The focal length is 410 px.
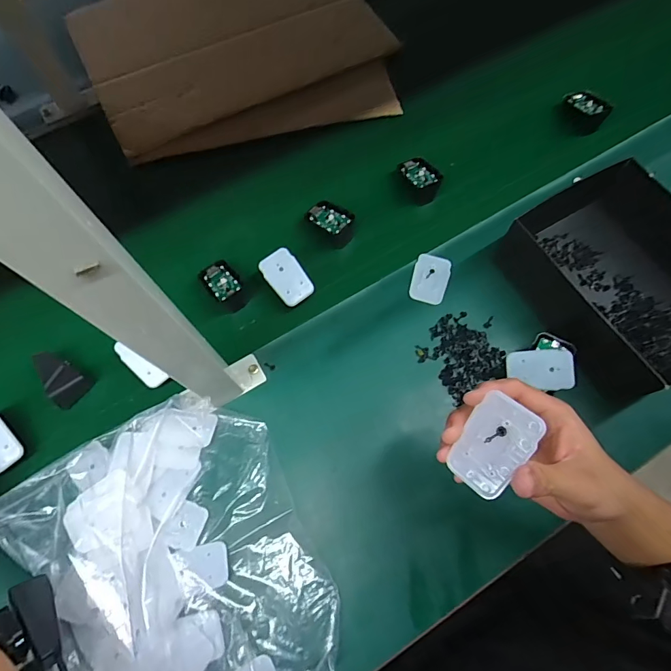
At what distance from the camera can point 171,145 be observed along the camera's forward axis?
636 millimetres

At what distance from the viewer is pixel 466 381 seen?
1.608 ft

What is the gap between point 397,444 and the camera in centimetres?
47.6

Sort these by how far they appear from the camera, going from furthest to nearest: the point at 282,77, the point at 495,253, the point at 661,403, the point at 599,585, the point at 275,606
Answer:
the point at 282,77 → the point at 495,253 → the point at 661,403 → the point at 275,606 → the point at 599,585

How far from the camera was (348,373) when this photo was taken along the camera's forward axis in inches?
19.98

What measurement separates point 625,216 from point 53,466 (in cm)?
79.0

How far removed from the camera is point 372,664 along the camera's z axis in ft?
1.28

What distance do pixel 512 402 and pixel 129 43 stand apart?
81.8cm

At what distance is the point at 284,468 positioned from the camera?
1.498ft

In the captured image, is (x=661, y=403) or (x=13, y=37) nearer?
(x=661, y=403)

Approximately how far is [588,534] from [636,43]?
2.456 ft

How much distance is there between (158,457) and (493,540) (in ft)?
1.18

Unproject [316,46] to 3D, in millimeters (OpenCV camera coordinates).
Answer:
(-30, -470, 674)

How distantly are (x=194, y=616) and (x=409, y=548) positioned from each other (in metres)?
0.22

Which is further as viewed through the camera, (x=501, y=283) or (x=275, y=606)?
(x=501, y=283)

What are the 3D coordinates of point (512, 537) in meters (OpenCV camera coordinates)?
(0.175, 0.201, 0.411)

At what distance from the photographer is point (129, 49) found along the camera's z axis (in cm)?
68.8

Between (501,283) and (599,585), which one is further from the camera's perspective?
(501,283)

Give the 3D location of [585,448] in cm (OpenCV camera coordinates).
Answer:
(17.9, 8.1, 29.7)

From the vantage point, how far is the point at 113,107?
2.078 ft

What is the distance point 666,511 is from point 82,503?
0.52 meters

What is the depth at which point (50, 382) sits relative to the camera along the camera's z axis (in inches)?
18.20

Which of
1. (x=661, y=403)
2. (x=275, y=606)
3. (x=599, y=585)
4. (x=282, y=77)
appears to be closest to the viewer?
(x=599, y=585)
